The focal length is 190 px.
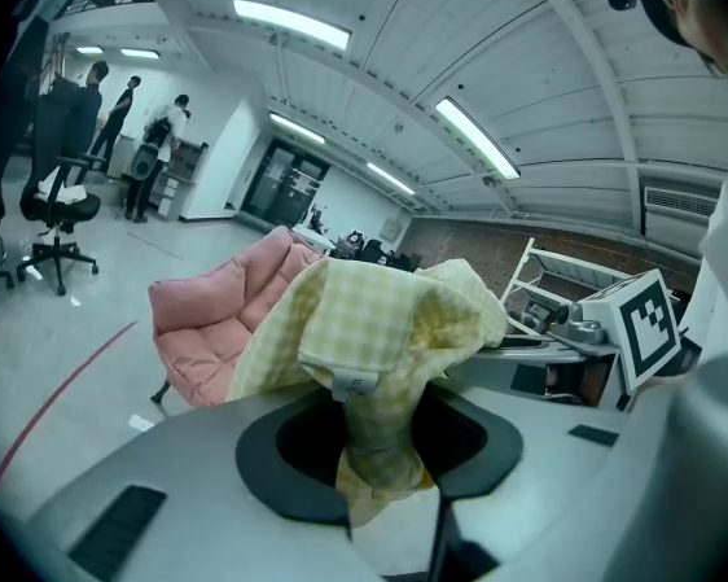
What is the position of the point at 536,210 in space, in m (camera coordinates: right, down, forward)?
(2.890, -1.330, 2.419)

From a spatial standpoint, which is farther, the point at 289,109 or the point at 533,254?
the point at 289,109

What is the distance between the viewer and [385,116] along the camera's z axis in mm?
2327

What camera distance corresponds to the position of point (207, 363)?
0.533 meters

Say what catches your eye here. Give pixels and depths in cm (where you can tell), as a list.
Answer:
- chair (214, 325): 67.3 cm
- cloth (372, 338)

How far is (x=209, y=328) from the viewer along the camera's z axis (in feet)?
2.121

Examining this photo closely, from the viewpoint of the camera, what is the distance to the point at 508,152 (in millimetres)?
1737

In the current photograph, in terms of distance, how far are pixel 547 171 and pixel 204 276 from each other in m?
3.341

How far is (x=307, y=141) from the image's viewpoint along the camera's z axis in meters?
4.185

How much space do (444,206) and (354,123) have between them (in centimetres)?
284.8

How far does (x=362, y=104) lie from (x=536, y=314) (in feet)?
12.542

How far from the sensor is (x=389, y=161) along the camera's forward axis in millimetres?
3807

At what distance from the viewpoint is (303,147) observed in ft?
13.975

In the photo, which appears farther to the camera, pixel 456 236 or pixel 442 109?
pixel 456 236

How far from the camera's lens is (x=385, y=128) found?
8.766ft

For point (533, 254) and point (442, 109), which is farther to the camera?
point (533, 254)

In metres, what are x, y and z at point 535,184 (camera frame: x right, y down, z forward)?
(2.394, -1.480, 1.932)

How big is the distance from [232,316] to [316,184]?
493.1 centimetres
